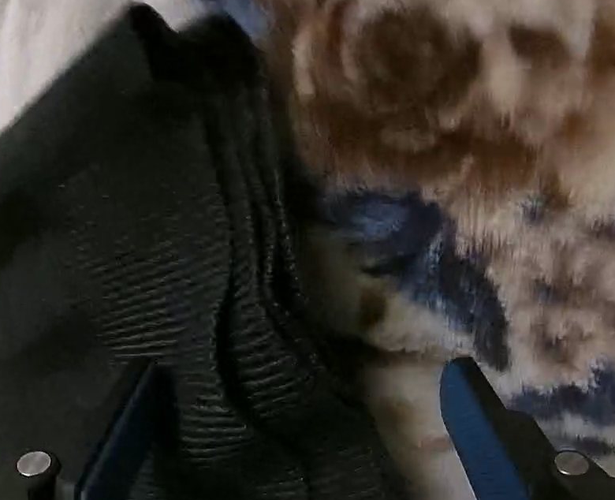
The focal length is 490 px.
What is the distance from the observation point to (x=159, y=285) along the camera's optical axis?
126 millimetres

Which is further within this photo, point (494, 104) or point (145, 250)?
point (145, 250)

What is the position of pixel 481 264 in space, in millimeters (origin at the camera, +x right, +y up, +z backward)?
(37, -3, -99)

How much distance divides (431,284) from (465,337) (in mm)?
15

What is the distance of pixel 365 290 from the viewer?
0.117 m

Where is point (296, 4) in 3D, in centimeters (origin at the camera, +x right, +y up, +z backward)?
(-0.3, 6.0, -10.8)

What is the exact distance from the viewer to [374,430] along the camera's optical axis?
0.124 m

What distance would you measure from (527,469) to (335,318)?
0.212ft

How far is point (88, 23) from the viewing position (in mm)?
158

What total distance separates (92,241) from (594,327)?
13.3 centimetres

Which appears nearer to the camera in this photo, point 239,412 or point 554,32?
point 554,32

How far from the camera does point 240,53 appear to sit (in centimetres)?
11.9

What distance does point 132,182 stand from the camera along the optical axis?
0.127 metres

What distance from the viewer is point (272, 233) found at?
11.7 cm

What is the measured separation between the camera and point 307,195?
0.120 m

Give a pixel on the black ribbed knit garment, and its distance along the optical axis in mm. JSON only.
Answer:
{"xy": [162, 271], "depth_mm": 125}

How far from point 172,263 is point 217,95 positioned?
0.045m

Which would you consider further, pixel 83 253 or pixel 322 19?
pixel 83 253
